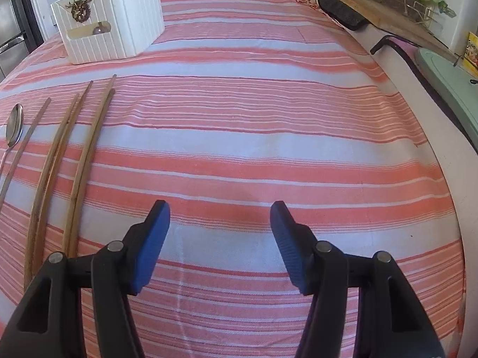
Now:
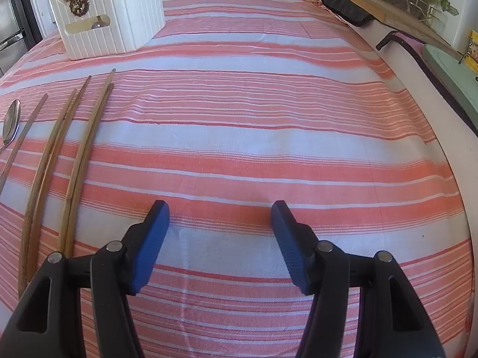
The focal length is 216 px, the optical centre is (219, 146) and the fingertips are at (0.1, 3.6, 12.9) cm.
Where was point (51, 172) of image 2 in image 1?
[56, 173]
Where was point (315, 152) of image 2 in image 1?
[305, 155]
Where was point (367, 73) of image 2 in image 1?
[361, 77]
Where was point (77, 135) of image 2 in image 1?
[80, 138]
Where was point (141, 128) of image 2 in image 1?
[141, 132]
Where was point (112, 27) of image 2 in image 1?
[112, 33]
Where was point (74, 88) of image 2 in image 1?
[77, 93]
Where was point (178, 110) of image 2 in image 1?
[176, 115]
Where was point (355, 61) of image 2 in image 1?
[349, 65]
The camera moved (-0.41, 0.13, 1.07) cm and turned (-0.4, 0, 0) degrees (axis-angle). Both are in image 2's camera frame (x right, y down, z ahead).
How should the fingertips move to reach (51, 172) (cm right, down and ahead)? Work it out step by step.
In image 1: (56, 173)
Lens distortion: too large to triangulate
Depth by eye ≈ 14.0 cm
Right of the camera ≈ -14.1 cm
Down from the camera ≈ 2.2 cm
Offset = (right, down, depth) − fingertips = (-14.1, 2.2, 14.0) − (0.1, 3.6, 12.9) = (-14.2, -1.4, 1.1) cm
Is that point where the fingertips would close? no
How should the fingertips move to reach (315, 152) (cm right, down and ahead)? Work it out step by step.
In image 1: (305, 155)
Lens distortion: too large to triangulate
Depth by eye ≈ 14.6 cm
Right of the camera ≈ 7.0 cm
Down from the camera ≈ 0.4 cm
Offset = (right, down, depth) − fingertips = (7.0, 0.4, 14.6) − (0.1, 3.6, 12.9) = (6.9, -3.2, 1.7) cm
Is that point where the fingertips would close? no
